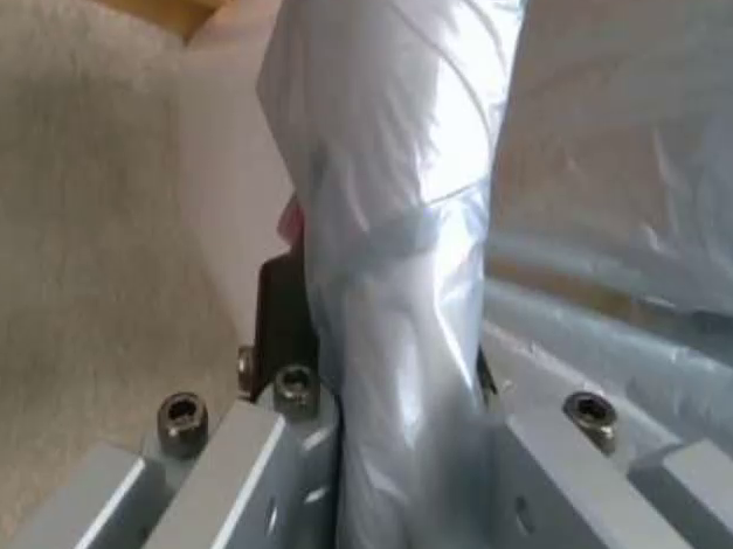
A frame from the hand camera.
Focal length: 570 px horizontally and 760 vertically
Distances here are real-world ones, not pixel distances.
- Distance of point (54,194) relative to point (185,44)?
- ~0.163 m.
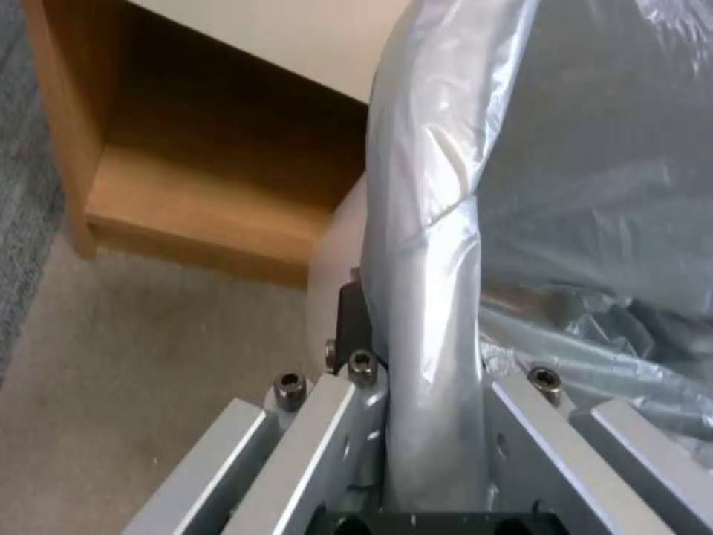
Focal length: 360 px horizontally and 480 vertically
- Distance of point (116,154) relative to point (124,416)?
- ~0.216 m.
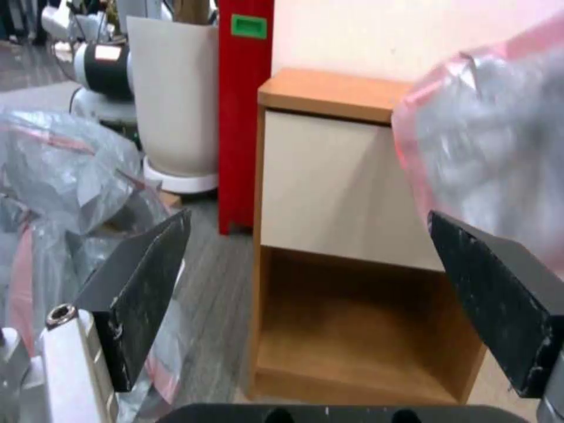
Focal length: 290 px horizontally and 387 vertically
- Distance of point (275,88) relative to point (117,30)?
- ~1.585 m.
